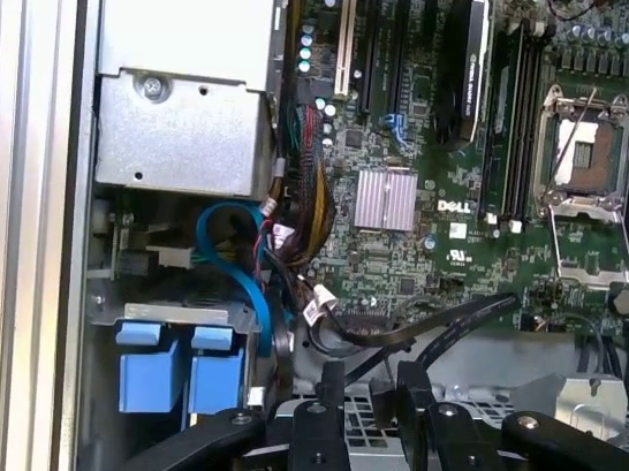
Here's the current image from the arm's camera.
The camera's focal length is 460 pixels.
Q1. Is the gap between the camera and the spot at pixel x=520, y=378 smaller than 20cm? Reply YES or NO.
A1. NO

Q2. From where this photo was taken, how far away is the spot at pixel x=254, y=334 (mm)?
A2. Approximately 226mm.

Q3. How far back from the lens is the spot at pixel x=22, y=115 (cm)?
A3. The camera is 34.0cm from the spot at pixel x=22, y=115.

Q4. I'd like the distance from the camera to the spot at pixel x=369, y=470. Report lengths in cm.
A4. Roughly 27.0cm.

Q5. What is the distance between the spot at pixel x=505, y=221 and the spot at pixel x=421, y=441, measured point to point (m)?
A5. roughly 0.248m

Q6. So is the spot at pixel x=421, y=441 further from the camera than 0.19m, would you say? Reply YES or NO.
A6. NO

